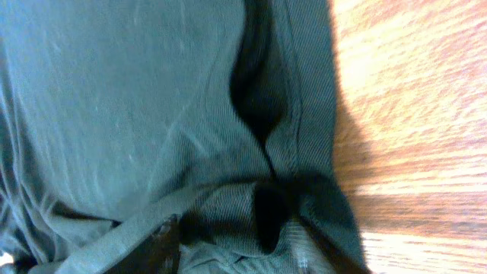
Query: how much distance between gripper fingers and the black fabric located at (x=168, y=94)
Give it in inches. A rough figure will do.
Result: 3in.
